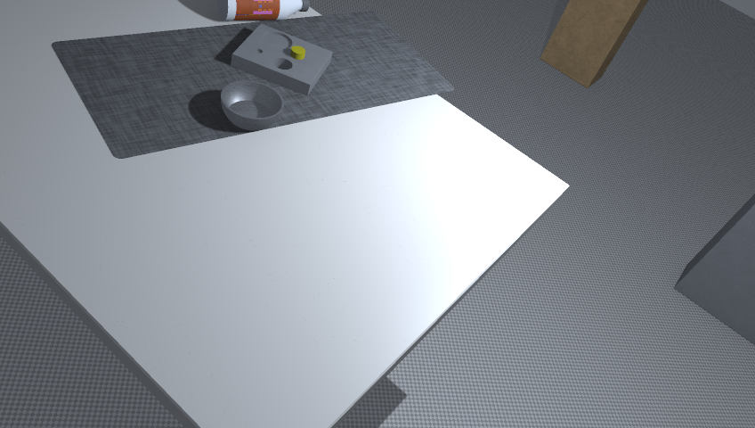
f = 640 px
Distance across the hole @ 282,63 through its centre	3.4 centimetres
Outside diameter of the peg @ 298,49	2.5 centimetres
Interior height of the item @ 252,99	2.9 centimetres
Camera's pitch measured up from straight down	47 deg
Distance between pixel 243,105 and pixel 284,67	13.8 centimetres
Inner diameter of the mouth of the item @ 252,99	8.9 centimetres
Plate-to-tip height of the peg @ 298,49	1.2 centimetres
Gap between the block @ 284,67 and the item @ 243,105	6.0 centimetres
